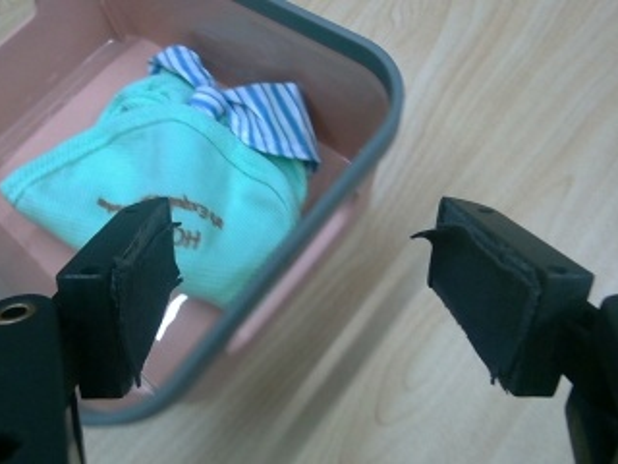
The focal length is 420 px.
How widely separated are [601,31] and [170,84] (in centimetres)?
28.4

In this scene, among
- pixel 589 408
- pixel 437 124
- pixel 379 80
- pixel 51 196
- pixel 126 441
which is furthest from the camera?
pixel 437 124

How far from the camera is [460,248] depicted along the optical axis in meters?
0.10

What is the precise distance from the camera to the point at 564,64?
0.28 m

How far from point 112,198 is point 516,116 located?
251 mm

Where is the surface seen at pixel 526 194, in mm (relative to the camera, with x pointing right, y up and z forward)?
(124, 22, 250)

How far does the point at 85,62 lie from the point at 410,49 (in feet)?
0.80

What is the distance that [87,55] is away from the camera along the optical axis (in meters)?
0.31

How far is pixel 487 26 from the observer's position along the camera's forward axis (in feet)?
0.98

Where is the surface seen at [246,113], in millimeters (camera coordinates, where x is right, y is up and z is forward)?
(-39, 72, 254)

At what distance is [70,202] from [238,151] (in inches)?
4.07

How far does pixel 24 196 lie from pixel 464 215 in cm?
24.5

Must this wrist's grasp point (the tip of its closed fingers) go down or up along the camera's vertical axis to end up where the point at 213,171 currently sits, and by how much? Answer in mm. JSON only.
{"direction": "up", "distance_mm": 37}

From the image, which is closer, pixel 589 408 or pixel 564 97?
pixel 589 408

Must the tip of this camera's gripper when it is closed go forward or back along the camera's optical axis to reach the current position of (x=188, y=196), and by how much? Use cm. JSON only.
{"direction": "forward", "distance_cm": 10.8}

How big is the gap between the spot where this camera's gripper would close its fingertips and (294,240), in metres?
0.05

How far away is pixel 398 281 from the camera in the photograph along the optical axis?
23.6 centimetres

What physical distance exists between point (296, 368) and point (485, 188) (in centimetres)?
15.0

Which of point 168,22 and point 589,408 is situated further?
point 168,22

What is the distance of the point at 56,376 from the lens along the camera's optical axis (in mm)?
55

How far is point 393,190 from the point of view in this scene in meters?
0.26

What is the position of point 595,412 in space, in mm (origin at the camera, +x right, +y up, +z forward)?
(44, -28, 68)

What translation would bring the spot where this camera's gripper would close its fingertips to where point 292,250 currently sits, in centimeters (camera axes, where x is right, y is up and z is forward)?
(-0.7, -0.5, 4.9)

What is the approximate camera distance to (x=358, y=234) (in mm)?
248

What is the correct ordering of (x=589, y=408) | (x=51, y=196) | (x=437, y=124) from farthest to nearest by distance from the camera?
(x=437, y=124)
(x=51, y=196)
(x=589, y=408)

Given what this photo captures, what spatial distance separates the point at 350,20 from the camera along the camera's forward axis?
1.025ft

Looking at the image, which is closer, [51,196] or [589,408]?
[589,408]
